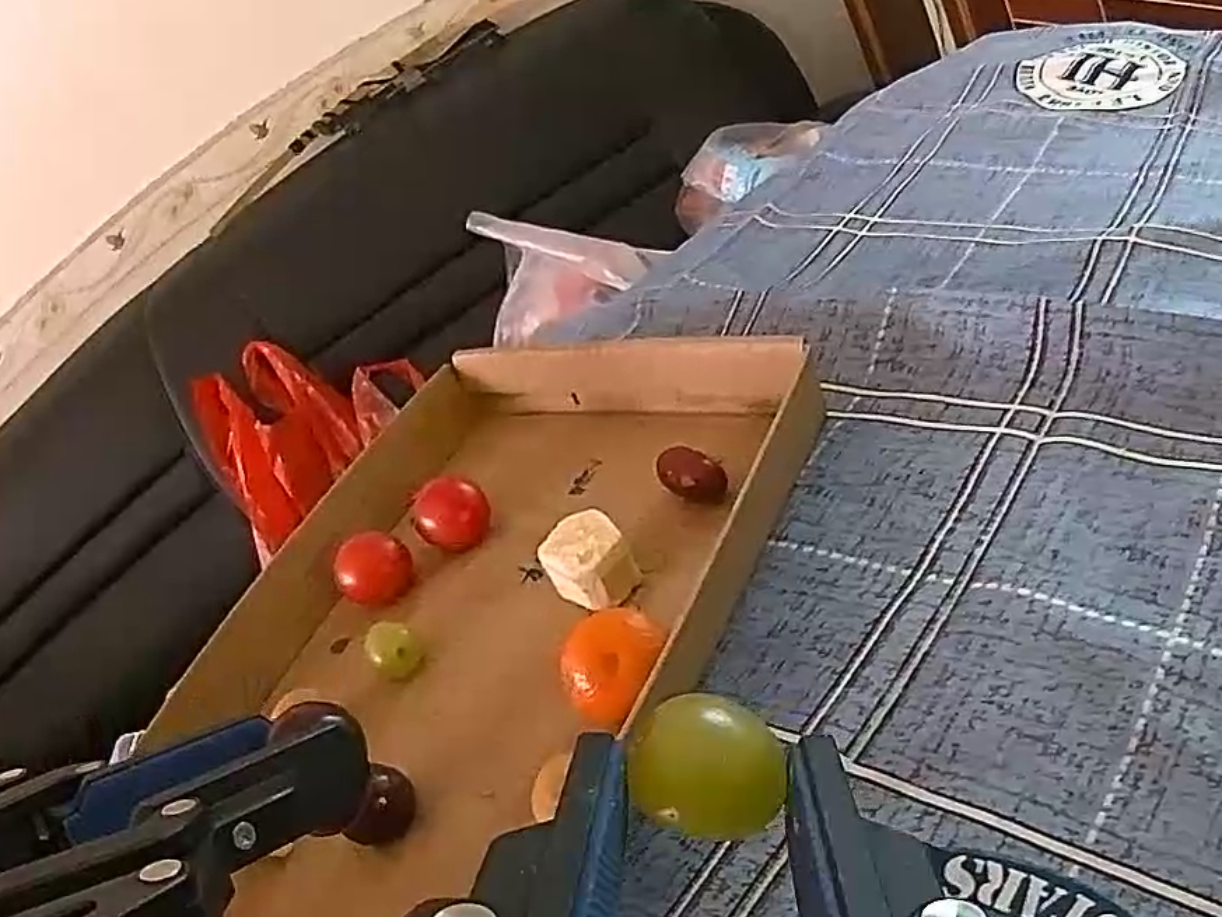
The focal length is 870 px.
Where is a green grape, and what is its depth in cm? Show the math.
Position in the image: (703, 765)
Opposite edges: (705, 693), (705, 837)
Size in pixels = 837 - 693 = 144 px
Physical size ≈ 2.1 cm
Distance = focal length * physical size / size in pixels = 870 * 2.1 / 144 = 12.7 cm
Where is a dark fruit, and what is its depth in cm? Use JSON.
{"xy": [687, 475], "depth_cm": 33.1}
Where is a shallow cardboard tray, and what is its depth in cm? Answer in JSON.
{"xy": [555, 430], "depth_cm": 41.3}
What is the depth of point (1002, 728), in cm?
22.4
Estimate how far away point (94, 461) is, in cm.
102.7
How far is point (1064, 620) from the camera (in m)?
0.238
